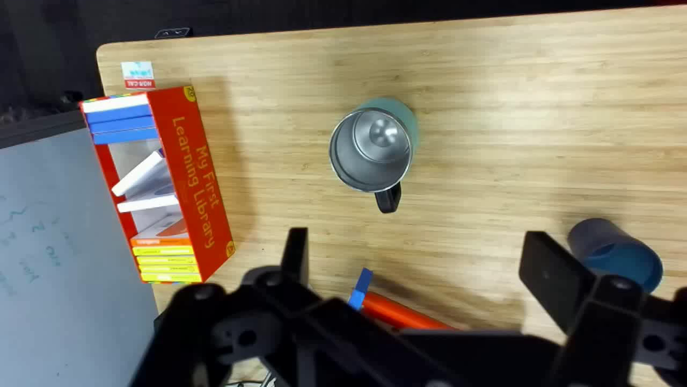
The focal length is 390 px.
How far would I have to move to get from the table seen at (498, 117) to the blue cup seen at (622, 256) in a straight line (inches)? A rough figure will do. 8
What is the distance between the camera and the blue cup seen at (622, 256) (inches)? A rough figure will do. 17
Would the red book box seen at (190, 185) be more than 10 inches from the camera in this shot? Yes
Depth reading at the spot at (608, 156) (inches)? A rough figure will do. 18
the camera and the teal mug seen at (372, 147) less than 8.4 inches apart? No
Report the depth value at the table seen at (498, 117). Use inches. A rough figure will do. 19
